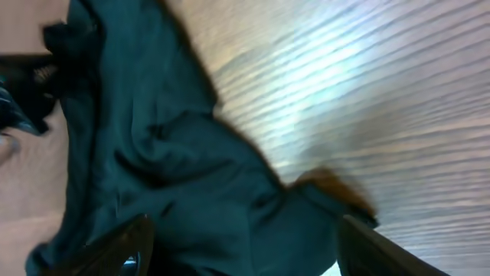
required lateral move for the black garment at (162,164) = left
forward distance from fingertips along the tool axis to the black garment = 18 cm
